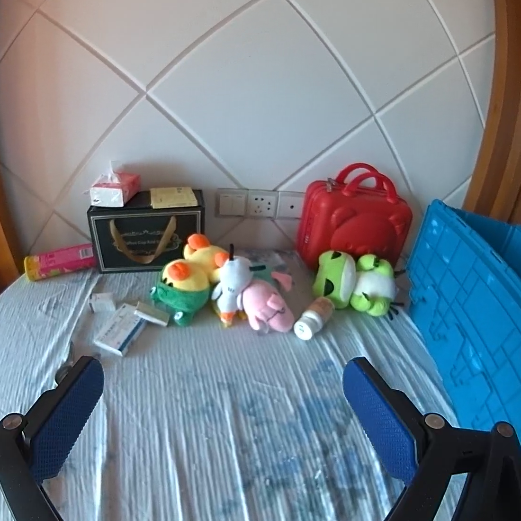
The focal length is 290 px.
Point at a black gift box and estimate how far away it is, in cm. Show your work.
Location: (147, 234)
Endpoints: (142, 190), (156, 271)
Apparent span = √((156 - 142)² + (271 - 190)²) = 82 px
Physical span ≈ 20.7 cm
Depth = focal length · physical span / apparent span = 290 · 20.7 / 82 = 73.2 cm
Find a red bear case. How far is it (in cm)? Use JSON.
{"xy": [355, 227], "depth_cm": 65.7}
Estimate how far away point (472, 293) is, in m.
0.386
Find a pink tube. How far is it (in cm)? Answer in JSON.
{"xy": [59, 260], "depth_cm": 67.4}
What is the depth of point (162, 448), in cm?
39.4
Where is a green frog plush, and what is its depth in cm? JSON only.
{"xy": [355, 281], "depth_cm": 64.3}
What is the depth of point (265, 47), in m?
0.533
